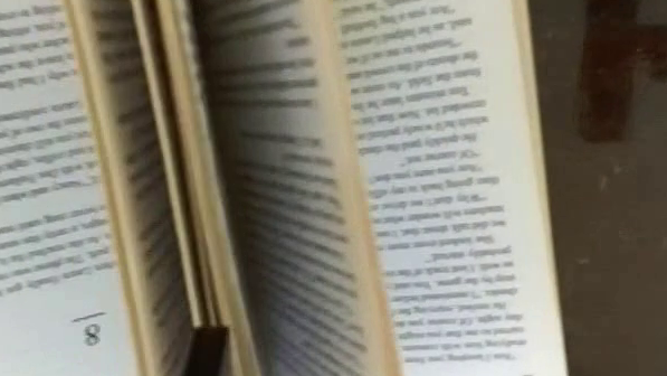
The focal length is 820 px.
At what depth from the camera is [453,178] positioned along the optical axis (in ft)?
0.803

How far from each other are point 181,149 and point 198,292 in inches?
1.34

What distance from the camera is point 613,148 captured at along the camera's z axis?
1.060ft

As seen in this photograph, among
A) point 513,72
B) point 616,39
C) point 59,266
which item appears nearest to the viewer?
point 513,72

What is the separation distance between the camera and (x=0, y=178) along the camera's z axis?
0.823 feet

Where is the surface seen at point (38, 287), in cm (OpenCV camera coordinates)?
(-9.6, 3.2, 26.1)

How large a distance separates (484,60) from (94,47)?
0.111m

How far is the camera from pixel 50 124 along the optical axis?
25.5 cm

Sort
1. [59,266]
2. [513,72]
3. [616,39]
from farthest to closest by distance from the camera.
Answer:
[616,39] → [59,266] → [513,72]

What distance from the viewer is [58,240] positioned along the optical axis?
261 millimetres

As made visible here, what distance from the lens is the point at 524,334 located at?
0.261 m

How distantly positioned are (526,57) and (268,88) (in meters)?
0.075

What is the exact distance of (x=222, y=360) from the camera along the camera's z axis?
0.139 meters

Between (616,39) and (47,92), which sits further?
(616,39)

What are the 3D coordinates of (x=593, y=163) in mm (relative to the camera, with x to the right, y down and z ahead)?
(100, -9, 323)

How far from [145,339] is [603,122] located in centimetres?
21.2

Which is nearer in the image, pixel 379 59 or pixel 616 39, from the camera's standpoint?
pixel 379 59

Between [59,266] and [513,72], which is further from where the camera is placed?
[59,266]

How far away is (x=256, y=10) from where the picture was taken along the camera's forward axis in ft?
0.669

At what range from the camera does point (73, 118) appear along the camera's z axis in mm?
258

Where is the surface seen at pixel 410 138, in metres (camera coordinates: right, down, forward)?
(0.022, -0.014, 0.242)

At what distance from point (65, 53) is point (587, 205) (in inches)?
7.93

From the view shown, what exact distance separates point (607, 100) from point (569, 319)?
0.088m
